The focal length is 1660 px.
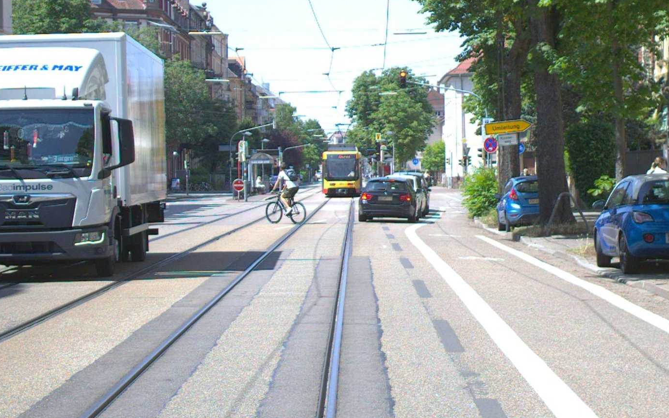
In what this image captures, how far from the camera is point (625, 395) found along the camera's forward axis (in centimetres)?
1113

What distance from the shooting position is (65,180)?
77.3 feet

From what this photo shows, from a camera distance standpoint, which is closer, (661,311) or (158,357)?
(158,357)

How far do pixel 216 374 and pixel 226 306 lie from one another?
19.3 feet

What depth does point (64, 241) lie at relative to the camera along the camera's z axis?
23.8 metres

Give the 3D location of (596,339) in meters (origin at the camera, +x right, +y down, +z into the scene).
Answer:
(2.38, 1.17, 15.03)

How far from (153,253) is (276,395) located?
59.6ft

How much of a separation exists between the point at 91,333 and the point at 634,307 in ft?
21.2

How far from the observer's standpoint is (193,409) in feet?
34.2

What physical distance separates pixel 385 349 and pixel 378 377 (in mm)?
1943

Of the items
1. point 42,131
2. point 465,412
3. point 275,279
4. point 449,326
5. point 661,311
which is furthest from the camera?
point 42,131

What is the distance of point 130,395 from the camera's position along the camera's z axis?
11140 mm

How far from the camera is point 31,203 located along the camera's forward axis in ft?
77.5

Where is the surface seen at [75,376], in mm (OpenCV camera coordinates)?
(-1881, 1208, 12140)

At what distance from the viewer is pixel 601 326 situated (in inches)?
635

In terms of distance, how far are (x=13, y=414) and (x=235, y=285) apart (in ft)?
36.9

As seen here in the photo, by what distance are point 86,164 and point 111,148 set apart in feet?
4.36

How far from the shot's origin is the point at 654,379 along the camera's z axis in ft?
39.9

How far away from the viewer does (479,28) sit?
58.8 metres

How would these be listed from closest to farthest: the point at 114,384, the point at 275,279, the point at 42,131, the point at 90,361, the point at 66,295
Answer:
the point at 114,384 < the point at 90,361 < the point at 66,295 < the point at 275,279 < the point at 42,131

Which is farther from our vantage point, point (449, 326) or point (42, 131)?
point (42, 131)

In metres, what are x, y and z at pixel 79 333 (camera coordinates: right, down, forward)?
(-2.32, 1.13, 15.27)

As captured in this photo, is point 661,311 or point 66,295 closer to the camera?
point 661,311
